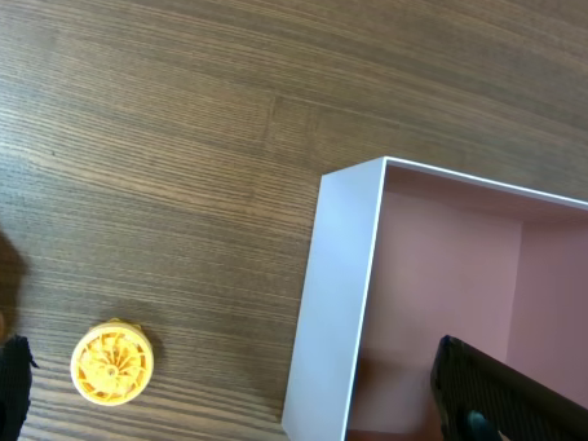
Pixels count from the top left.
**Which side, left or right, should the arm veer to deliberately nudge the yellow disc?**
left

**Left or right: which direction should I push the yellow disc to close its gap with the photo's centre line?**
right

